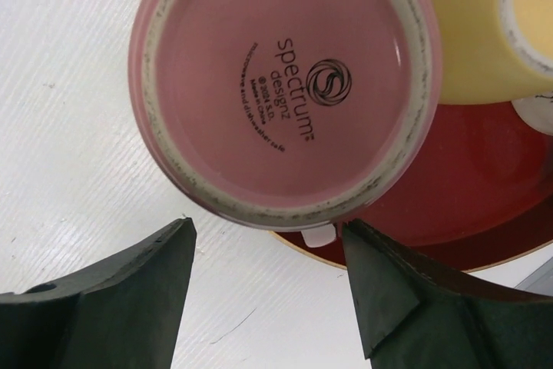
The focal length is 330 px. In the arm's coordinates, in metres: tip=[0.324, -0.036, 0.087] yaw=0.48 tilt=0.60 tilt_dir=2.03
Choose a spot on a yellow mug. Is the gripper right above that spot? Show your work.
Yellow mug: pixel (517, 42)
Going straight down, the gripper lands at: (267, 182)
Error right in the image ~ 0.075 m
Error up in the image ~ 0.073 m
Image right, in the arm's axes = (cos(yaw), sin(yaw)) = (cos(0.48), sin(0.48)) = (0.887, 0.462)
Image up, in the arm's axes = (-sin(yaw), cos(yaw)) = (-0.462, 0.887)
Move = error right * image right + error up * image up = 0.075 * (0.887, 0.462) + 0.073 * (-0.462, 0.887) = (0.033, 0.099) m
Goal = tip + move = (0.324, -0.036) + (0.033, 0.099) = (0.357, 0.063) m
Length of the move = sqrt(0.033**2 + 0.099**2) = 0.104 m
Lined up (within 0.02 m)? 0.104 >= 0.02, so no
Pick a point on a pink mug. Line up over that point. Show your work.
Pink mug: pixel (284, 88)
Going straight down, the gripper lands at: (267, 182)
Error right in the image ~ 0.005 m
Error up in the image ~ 0.060 m
Image right, in the arm's axes = (cos(yaw), sin(yaw)) = (cos(0.48), sin(0.48)) = (0.887, 0.462)
Image up, in the arm's axes = (-sin(yaw), cos(yaw)) = (-0.462, 0.887)
Move = error right * image right + error up * image up = 0.005 * (0.887, 0.462) + 0.060 * (-0.462, 0.887) = (-0.023, 0.056) m
Goal = tip + move = (0.324, -0.036) + (-0.023, 0.056) = (0.301, 0.020) m
Length of the move = sqrt((-0.023)**2 + 0.056**2) = 0.061 m
Lined up already (within 0.02 m)? 0.061 >= 0.02, so no
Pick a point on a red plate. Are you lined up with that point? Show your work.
Red plate: pixel (469, 207)
Going straight down, the gripper lands at: (267, 182)
Error right in the image ~ 0.139 m
Error up in the image ~ -0.018 m
Image right, in the arm's axes = (cos(yaw), sin(yaw)) = (cos(0.48), sin(0.48)) = (0.887, 0.462)
Image up, in the arm's axes = (-sin(yaw), cos(yaw)) = (-0.462, 0.887)
Move = error right * image right + error up * image up = 0.139 * (0.887, 0.462) + (-0.018) * (-0.462, 0.887) = (0.132, 0.048) m
Goal = tip + move = (0.324, -0.036) + (0.132, 0.048) = (0.456, 0.012) m
Length of the move = sqrt(0.132**2 + 0.048**2) = 0.140 m
Lined up (within 0.02 m)? 0.140 >= 0.02, so no
